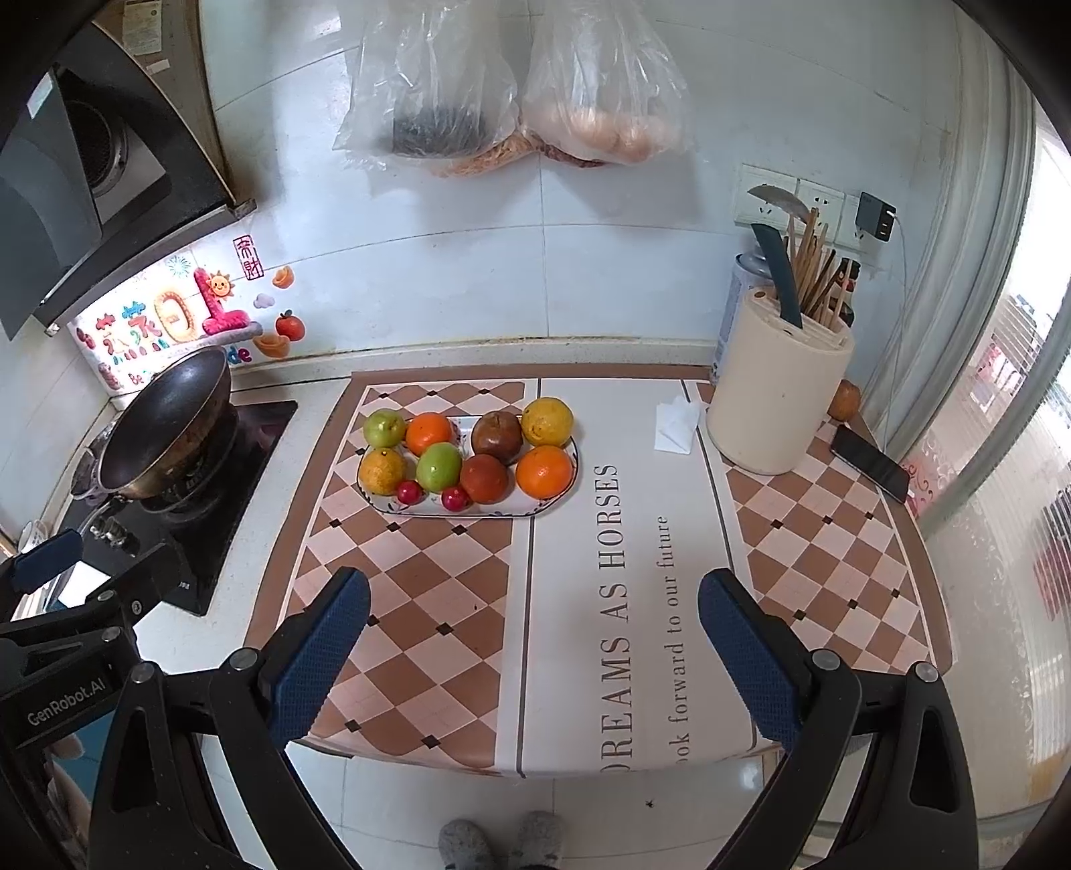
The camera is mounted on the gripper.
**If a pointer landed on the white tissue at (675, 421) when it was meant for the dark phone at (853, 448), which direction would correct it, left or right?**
right

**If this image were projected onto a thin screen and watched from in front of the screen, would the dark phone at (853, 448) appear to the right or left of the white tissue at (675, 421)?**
right

